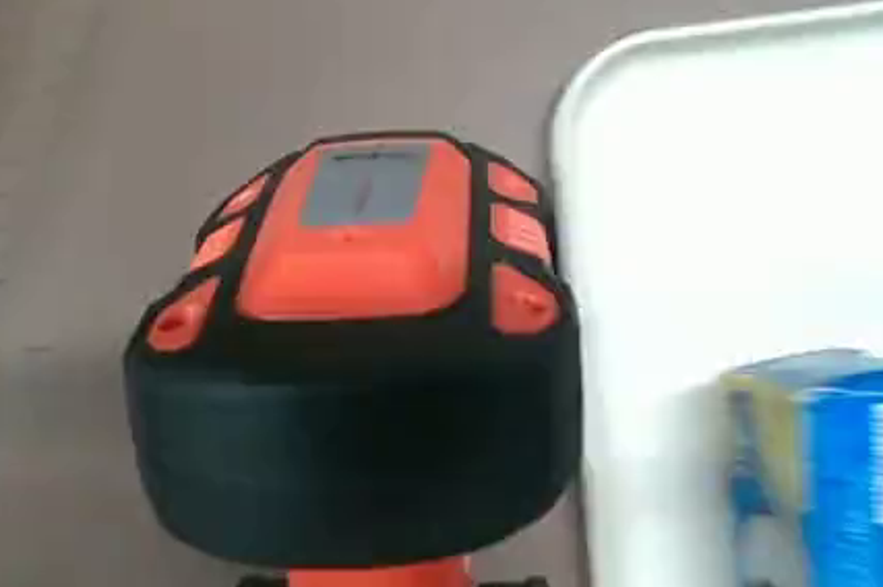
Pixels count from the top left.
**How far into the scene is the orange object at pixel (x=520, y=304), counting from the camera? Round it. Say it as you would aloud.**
Nine centimetres.

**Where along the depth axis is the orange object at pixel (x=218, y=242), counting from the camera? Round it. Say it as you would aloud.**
Eleven centimetres.

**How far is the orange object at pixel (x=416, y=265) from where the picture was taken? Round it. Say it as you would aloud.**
Nine centimetres.

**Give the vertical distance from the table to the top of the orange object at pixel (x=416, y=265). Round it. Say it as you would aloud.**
Eighteen centimetres.

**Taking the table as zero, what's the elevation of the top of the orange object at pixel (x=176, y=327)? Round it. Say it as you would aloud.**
Nineteen centimetres.

